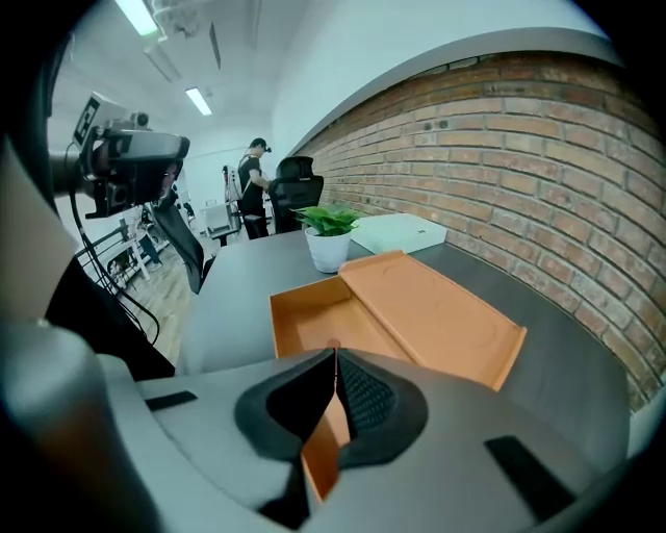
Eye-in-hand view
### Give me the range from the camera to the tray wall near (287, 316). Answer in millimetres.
259 mm, roughly.

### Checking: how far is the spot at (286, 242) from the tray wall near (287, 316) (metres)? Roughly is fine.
Roughly 0.40 m.

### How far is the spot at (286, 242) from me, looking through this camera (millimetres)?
Around 602 mm.

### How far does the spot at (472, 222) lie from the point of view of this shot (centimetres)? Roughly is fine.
About 42 cm.

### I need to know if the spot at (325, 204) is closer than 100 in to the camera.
Yep

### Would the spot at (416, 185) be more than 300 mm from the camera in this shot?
Yep

